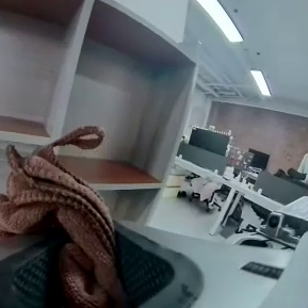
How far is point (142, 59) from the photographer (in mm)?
366

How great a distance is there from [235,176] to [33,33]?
8.651ft

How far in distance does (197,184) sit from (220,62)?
260.0 centimetres

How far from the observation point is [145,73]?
1.343ft

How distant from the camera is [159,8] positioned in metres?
0.385

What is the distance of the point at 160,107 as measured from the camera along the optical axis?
16.07 inches

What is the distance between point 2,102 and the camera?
0.197m

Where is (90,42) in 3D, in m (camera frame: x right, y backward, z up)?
(-0.119, -0.278, 0.241)

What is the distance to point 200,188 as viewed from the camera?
338.8 centimetres

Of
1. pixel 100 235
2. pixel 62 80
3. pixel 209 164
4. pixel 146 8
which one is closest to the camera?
pixel 100 235

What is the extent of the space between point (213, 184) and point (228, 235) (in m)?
1.025

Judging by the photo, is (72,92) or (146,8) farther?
(146,8)

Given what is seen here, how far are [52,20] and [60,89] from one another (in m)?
0.179

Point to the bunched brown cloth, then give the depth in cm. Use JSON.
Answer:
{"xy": [56, 206], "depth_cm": 7.1}

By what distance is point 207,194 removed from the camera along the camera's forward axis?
329.1 centimetres

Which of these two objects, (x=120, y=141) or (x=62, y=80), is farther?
(x=120, y=141)

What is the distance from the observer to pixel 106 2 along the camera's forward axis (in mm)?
166

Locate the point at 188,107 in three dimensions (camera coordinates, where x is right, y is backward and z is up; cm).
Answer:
(8.0, -36.4, 9.9)
